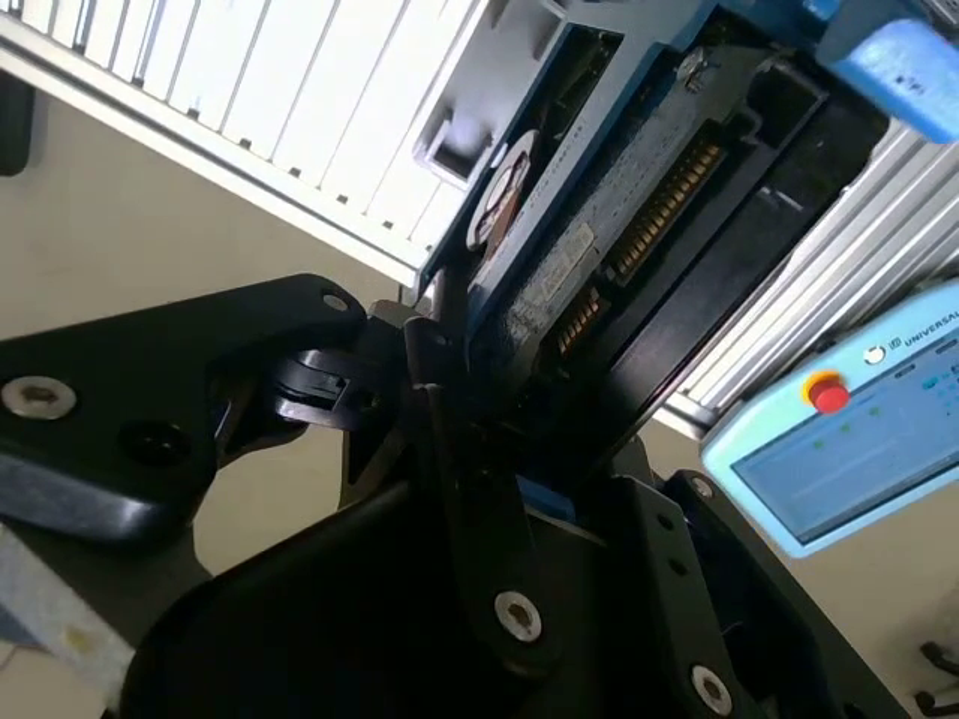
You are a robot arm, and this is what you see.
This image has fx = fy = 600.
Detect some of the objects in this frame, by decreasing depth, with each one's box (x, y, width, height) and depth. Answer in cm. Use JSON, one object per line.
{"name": "blue plastic device", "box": [703, 280, 256, 277], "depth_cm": 57.3}
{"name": "blue plastic device", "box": [468, 0, 491, 342], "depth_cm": 7.2}

